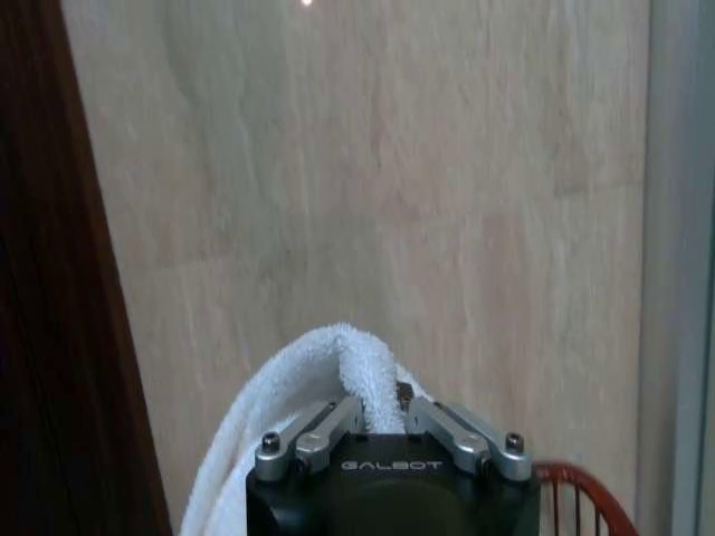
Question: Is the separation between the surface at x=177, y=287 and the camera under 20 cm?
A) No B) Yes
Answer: A

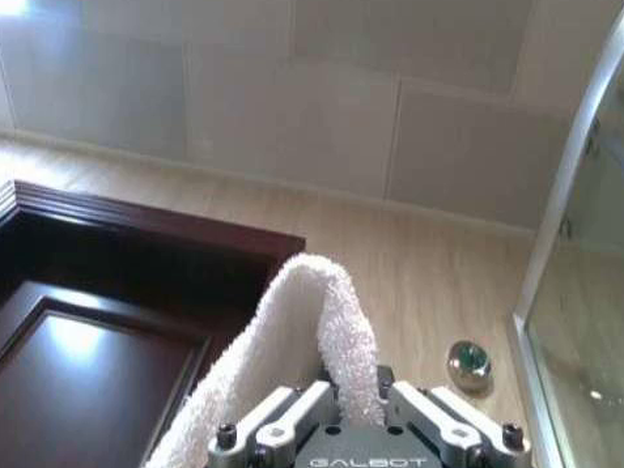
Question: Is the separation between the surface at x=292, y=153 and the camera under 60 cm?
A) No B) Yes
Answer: A

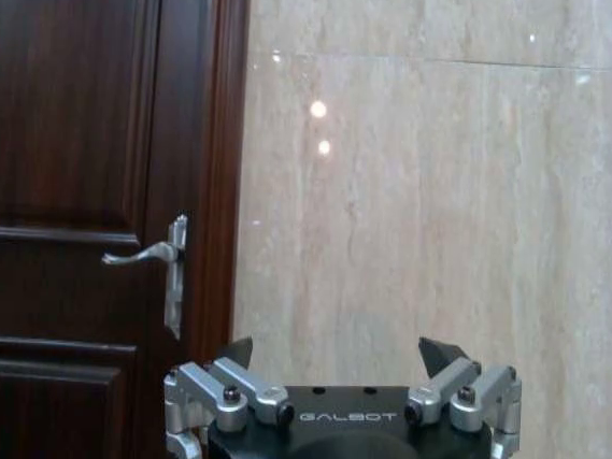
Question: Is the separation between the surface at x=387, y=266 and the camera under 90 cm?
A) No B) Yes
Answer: B

